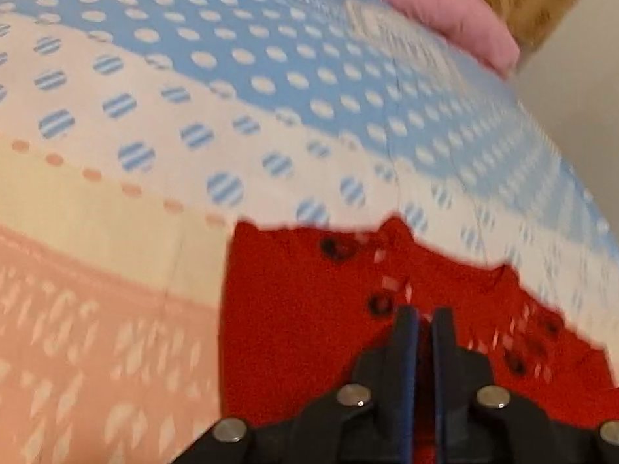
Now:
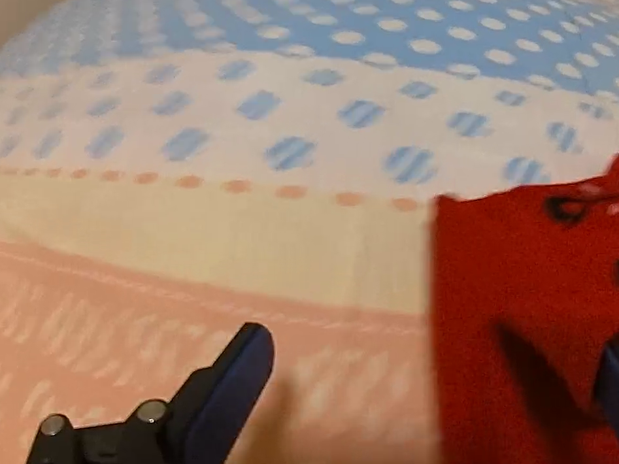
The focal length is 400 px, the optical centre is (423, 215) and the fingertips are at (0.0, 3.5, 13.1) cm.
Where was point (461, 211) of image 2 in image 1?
[255, 235]
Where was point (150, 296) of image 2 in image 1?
[13, 252]
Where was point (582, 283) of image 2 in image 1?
[339, 308]
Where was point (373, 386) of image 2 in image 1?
[173, 354]
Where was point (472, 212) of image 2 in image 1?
[263, 238]
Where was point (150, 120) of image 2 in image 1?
[31, 90]
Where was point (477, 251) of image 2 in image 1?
[262, 268]
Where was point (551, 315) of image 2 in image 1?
[309, 324]
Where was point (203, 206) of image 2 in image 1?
[63, 185]
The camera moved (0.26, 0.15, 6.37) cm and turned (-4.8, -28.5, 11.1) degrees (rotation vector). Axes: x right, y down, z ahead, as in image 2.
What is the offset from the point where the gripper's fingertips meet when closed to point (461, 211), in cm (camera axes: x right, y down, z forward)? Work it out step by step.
Match in image 1: (255, 235)
Lens distortion: small
Without the rotation = (255, 235) rotated by (4.8, 28.5, -11.1) degrees = (465, 212)
Disparity in x = 465 - 461 = 4 px, too small to triangulate
Depth by eye ~ 20.4 cm
Right of the camera = (x - centre x) * depth / focal length = (461 - 423) * 20.4 / 400 = 1.9 cm
Down from the camera = (y - centre y) * depth / focal length = (211 - 215) * 20.4 / 400 = -0.2 cm
Offset = (right, down, depth) - fingertips = (1.9, -0.2, 20.4) - (0.0, 3.5, 13.1) = (1.9, -3.7, 7.3) cm
Would the fingertips close on that exact spot? no
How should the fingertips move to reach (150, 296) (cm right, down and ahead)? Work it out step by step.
Match in image 1: (13, 252)
Lens distortion: too large to triangulate
Depth by eye ~ 15.5 cm
Right of the camera ~ -13.0 cm
Down from the camera ~ 3.8 cm
Offset = (right, down, depth) - fingertips = (-13.0, 3.8, 15.5) - (0.0, 3.5, 13.1) = (-13.0, 0.3, 2.4) cm
Would the fingertips close on that exact spot? no
